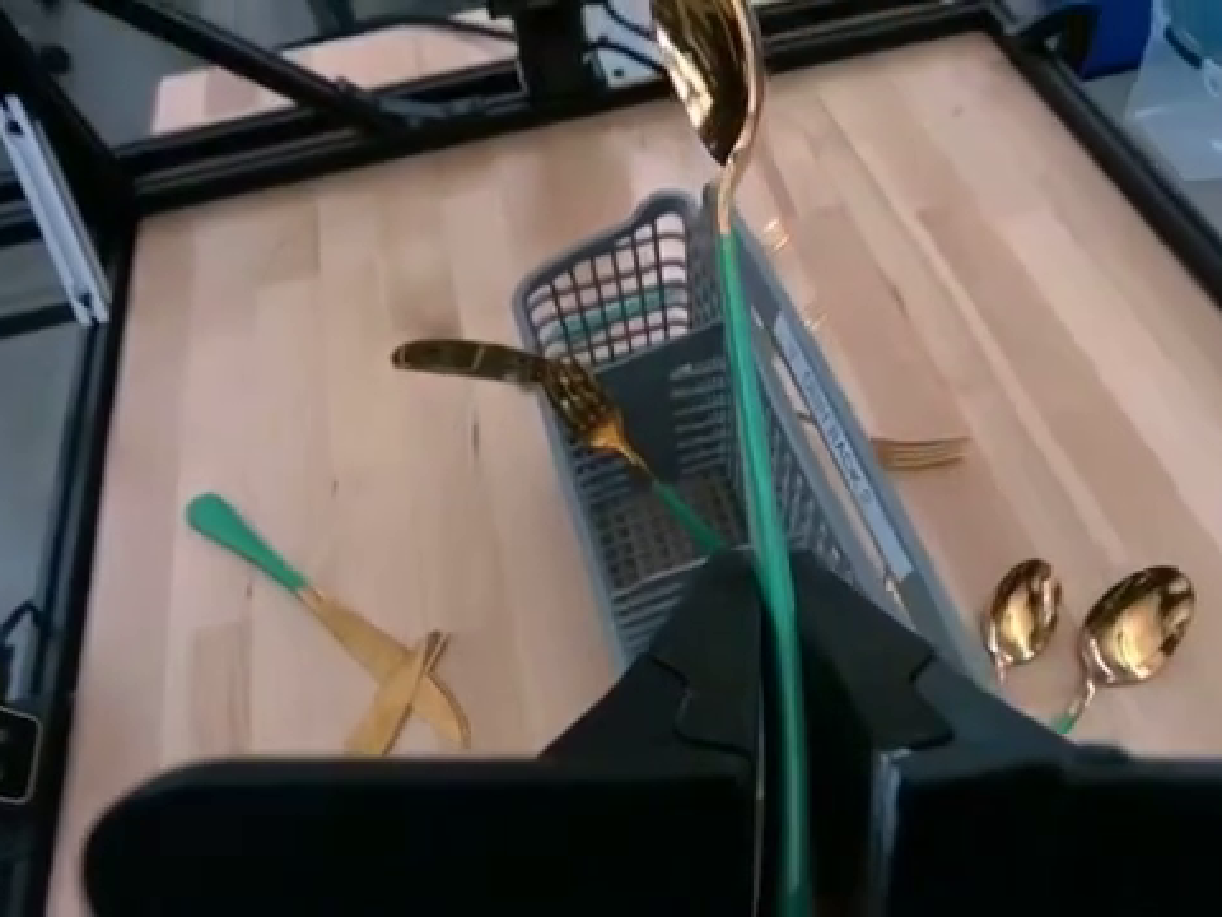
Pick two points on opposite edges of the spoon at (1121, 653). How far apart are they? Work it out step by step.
Actual size ≈ 4.0 cm
Opposite edges: (1088, 620), (1147, 679)
Size in the image = √((1147 − 1088)² + (679 − 620)²) = 83 px
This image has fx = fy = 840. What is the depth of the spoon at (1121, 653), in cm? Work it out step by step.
Depth = focal length × actual size / size in the image = 840 × 4.0 / 83 = 40.5 cm
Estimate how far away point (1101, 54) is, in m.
1.890
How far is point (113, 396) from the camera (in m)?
0.555
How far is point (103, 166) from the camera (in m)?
0.614
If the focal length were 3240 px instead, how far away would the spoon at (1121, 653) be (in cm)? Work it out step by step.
Depth = focal length × actual size / size in the image = 3240 × 4.0 / 83 = 156.1 cm
